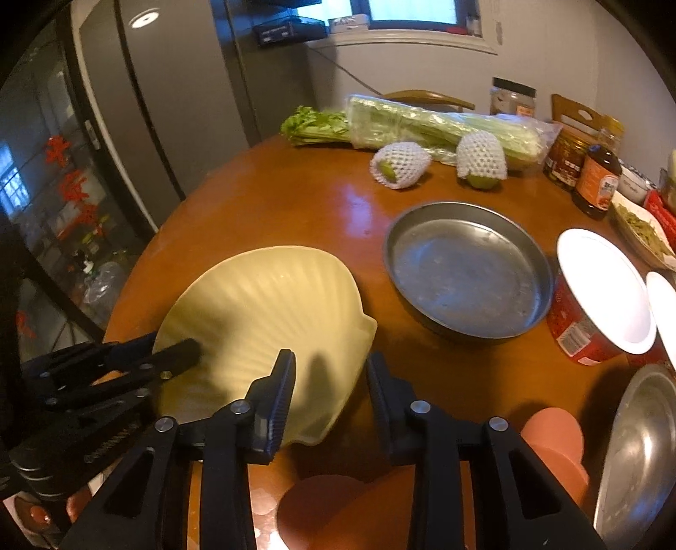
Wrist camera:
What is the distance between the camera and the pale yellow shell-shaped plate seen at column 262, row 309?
181 mm

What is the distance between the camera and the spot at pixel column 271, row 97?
775 mm

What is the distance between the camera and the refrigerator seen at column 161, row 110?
662 mm

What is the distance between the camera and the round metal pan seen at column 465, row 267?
189 mm

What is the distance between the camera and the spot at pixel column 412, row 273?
191 mm

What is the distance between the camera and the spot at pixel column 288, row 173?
338 mm

